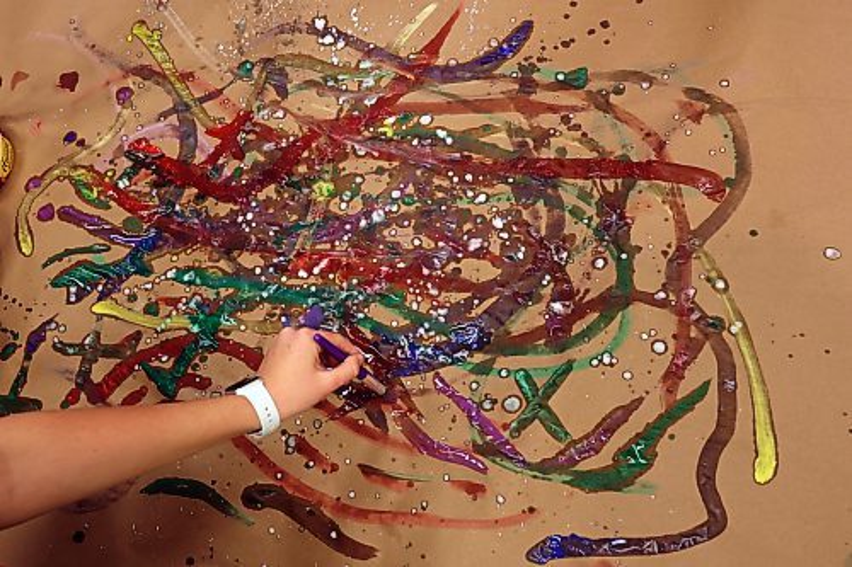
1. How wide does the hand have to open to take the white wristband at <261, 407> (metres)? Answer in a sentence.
To fit around the white wristband at <261, 407>, the fingers should spread 0.020 metres.
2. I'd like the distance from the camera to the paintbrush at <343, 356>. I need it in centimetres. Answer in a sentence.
Looking through the camera, the paintbrush at <343, 356> is about 152.9 centimetres away.
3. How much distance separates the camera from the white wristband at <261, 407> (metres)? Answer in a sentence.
The white wristband at <261, 407> is at a depth of 1.431 metres.
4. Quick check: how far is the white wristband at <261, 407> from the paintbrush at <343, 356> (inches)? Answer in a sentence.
The white wristband at <261, 407> and the paintbrush at <343, 356> are 5.3 inches apart.
